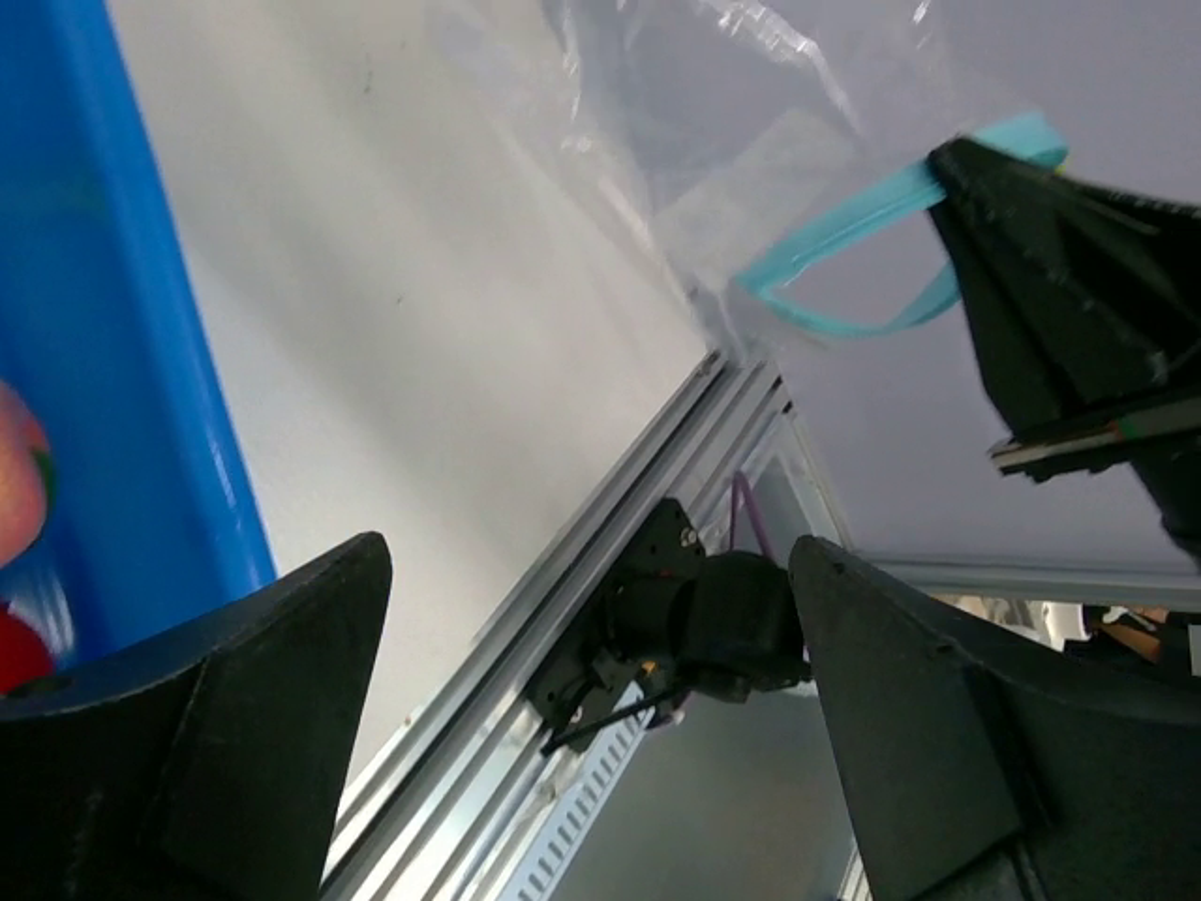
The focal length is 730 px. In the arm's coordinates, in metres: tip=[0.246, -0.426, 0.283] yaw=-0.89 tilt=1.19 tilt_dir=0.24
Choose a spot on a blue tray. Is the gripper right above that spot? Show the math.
Blue tray: at (152, 543)
Where the gripper would land: (280, 549)
Offset right in the picture ~ -0.029 m
Offset up in the picture ~ 0.001 m
Picture right, in the arm's axes = (cos(yaw), sin(yaw)) = (cos(-0.89), sin(-0.89)) = (0.629, -0.777)
Picture up, in the arm's axes = (-sin(yaw), cos(yaw)) = (0.777, 0.629)
Move = offset right * picture right + offset up * picture up = -0.029 * (0.629, -0.777) + 0.001 * (0.777, 0.629) = (-0.017, 0.023) m
Goal = tip + move = (0.246, -0.426) + (-0.017, 0.023) = (0.229, -0.403) m
Length of the move = sqrt((-0.017)**2 + 0.023**2) = 0.029 m
Lined up (within 0.02 m)? 0.029 >= 0.02, so no
